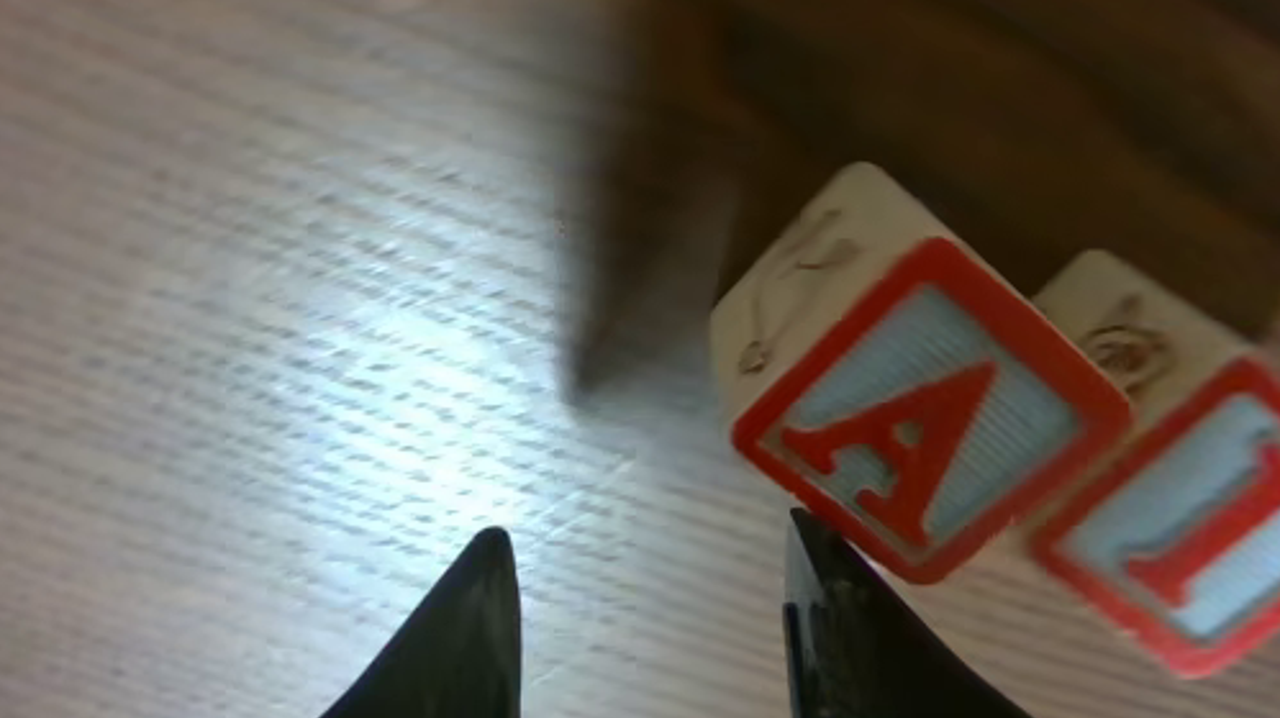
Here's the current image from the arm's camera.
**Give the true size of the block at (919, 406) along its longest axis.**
4 centimetres

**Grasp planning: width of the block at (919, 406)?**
3 centimetres

